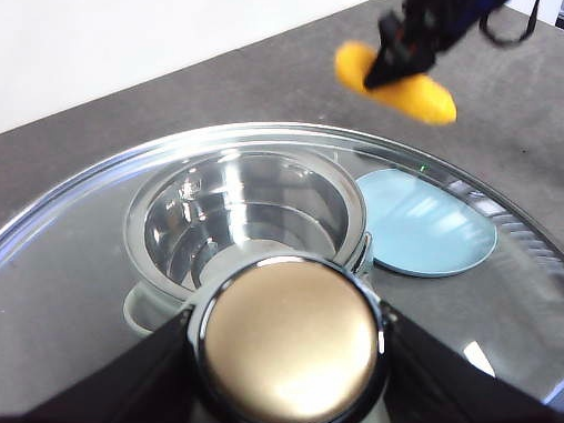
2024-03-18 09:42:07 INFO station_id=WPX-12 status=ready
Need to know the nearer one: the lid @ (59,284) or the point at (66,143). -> lid @ (59,284)
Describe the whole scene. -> A clear lid with a large round knob fills the foreground, and a shiny metal pot and a plate can be seen through it on a dark grey surface. At the upper right, dark fingers hold a yellow-orange object above the surface.
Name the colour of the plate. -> The plate is light blue.
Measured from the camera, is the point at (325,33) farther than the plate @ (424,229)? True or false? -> True.
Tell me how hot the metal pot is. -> I can't tell the pot's temperature from a photo.
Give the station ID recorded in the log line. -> The station ID is WPX-12.
